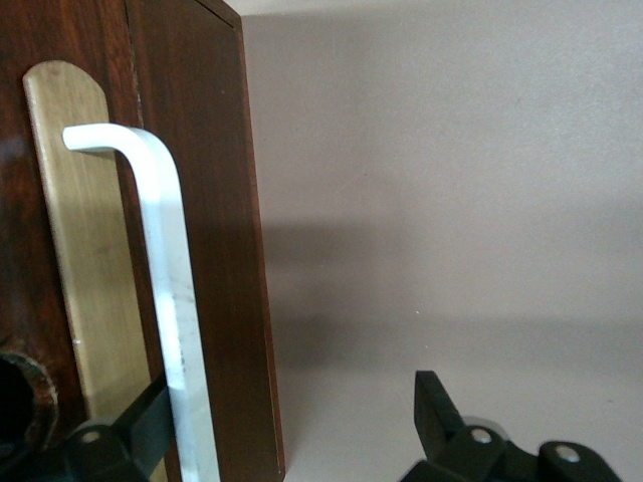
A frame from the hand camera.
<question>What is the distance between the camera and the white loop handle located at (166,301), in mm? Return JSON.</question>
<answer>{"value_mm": 121}</answer>
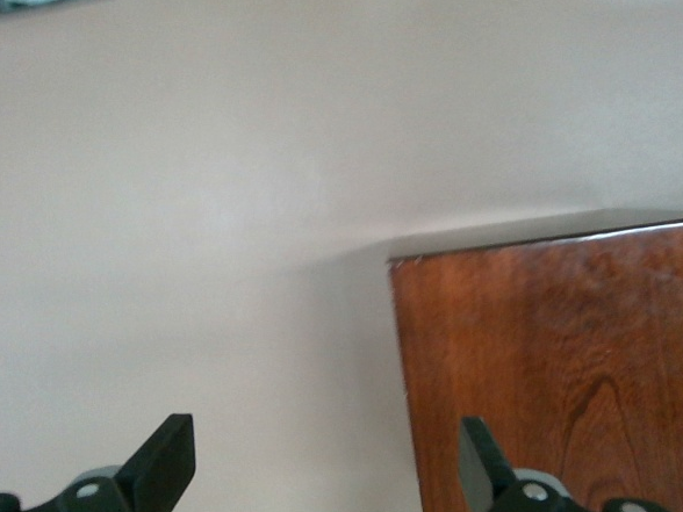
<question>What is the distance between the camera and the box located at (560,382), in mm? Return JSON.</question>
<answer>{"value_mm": 352}</answer>
